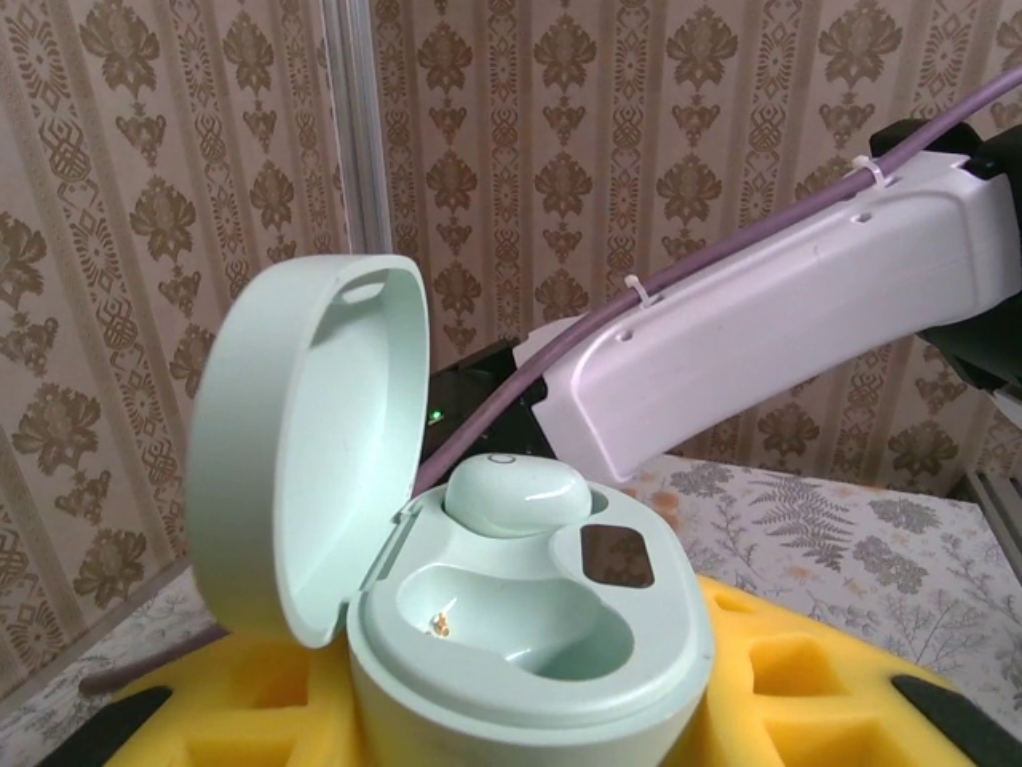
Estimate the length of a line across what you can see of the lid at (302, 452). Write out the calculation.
True size ≈ 4.4 cm
Edges: (270, 630), (338, 256)
Size in pixels = √((338 − 270)² + (630 − 256)²) = 380 px
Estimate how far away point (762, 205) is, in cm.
64.8
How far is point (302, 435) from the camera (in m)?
0.086
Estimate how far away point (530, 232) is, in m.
0.747
